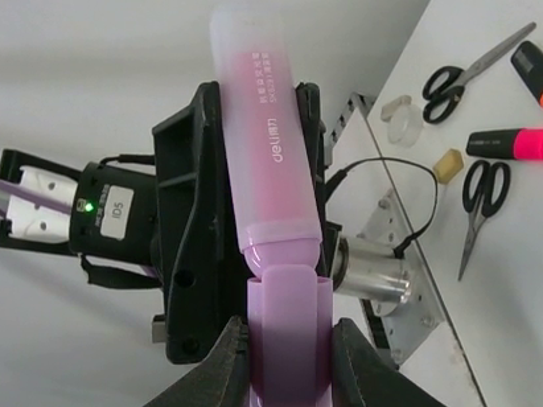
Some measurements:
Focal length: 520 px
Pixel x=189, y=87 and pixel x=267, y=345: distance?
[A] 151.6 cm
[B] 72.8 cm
[B] 72.8 cm
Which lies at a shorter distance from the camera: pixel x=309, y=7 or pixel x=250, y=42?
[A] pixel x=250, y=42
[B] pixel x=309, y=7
[A] pixel x=250, y=42
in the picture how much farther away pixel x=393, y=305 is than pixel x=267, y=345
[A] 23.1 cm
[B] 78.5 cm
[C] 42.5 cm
[C] 42.5 cm
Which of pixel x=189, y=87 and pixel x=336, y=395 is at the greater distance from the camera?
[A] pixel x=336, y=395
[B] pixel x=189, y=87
[B] pixel x=189, y=87
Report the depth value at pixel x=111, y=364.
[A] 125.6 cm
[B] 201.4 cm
[A] 125.6 cm
